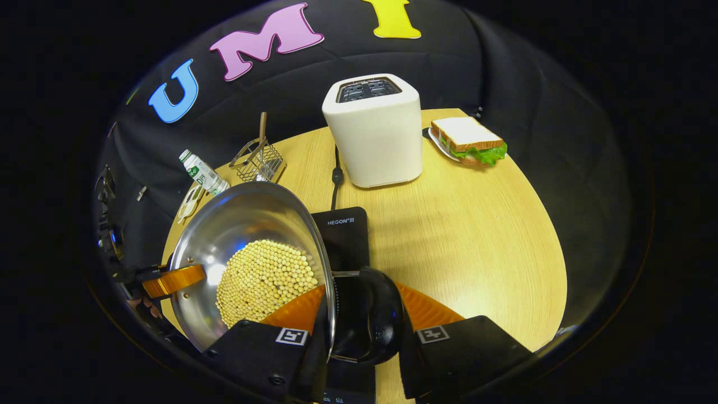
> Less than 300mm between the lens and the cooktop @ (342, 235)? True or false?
True
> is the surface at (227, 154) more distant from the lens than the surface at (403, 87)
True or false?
True
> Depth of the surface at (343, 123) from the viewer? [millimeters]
185
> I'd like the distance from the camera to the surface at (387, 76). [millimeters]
240
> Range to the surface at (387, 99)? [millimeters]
160
